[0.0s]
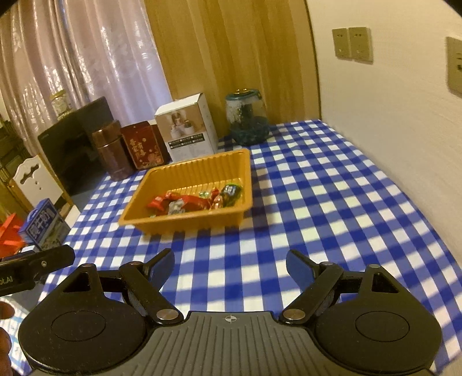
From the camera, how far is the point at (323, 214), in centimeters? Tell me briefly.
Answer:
The point at (323, 214) sits about 38.4 cm away.
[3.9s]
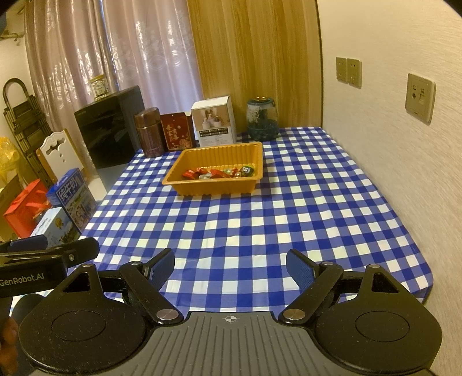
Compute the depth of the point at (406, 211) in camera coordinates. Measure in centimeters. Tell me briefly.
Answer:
39.6 cm, roughly.
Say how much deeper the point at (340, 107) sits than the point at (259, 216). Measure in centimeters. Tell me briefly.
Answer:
Depth difference is 16.4 cm.
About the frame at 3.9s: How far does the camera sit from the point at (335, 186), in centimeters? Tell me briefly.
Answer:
It's about 55.8 cm away.
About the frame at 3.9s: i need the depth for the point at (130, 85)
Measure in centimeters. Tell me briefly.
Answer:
Maybe 152.1 cm.
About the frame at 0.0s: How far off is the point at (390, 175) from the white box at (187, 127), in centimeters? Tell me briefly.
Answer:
Approximately 54.8 cm.
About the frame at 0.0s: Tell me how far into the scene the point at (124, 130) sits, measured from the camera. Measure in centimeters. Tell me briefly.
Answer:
Roughly 60.3 cm from the viewpoint.
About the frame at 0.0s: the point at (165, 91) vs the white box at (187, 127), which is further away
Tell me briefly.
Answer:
The point at (165, 91) is deeper.
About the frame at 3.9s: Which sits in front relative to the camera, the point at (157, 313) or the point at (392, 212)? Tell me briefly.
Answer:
Going with the point at (157, 313).
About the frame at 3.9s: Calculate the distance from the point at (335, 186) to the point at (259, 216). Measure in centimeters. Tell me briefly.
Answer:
It's about 24.2 cm.
